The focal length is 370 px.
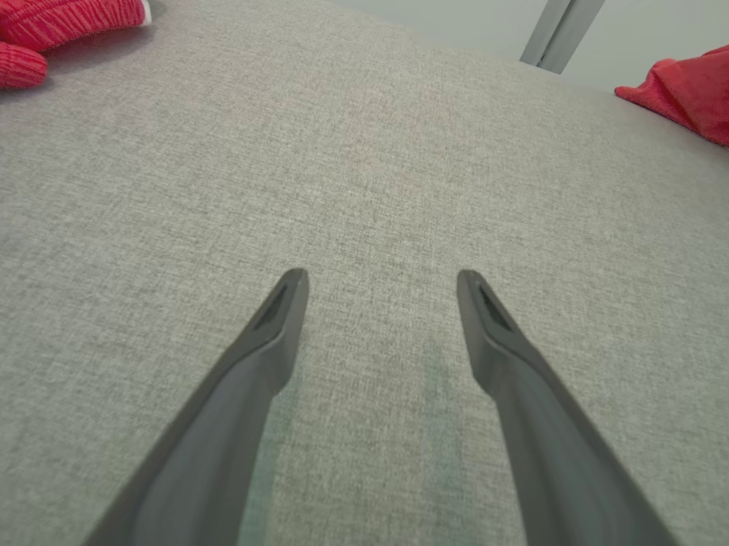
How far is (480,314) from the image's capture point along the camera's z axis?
0.086m

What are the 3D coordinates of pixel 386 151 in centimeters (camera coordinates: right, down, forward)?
(1.1, -6.1, 18.2)

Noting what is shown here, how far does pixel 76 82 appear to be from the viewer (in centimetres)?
17.2

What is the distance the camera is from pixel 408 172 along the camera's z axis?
6.90 inches

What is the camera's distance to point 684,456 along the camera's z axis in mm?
124

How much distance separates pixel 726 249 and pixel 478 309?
20.0cm

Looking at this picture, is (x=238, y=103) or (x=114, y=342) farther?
(x=238, y=103)

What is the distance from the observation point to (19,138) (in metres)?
0.146

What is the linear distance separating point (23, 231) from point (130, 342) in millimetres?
60

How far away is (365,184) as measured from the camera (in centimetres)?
16.5

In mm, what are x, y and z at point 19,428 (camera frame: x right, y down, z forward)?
(-91, 41, 96)

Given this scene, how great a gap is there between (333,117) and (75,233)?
0.125m

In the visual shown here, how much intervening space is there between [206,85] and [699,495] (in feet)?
0.881

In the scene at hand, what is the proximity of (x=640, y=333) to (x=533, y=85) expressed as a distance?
8.30 inches

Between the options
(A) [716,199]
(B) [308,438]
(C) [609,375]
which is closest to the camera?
(B) [308,438]

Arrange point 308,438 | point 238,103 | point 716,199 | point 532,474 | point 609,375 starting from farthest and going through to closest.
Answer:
point 716,199 > point 238,103 > point 609,375 > point 308,438 > point 532,474

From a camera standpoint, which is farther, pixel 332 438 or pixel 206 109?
pixel 206 109

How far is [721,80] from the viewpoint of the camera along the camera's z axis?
0.807 feet

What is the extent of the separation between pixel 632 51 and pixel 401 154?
61.0 centimetres

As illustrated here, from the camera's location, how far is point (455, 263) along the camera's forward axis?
0.491ft

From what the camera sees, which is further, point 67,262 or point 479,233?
point 479,233

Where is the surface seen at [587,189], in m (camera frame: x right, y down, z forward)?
(0.121, -0.045, 0.196)

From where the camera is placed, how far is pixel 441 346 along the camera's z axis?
0.130 meters
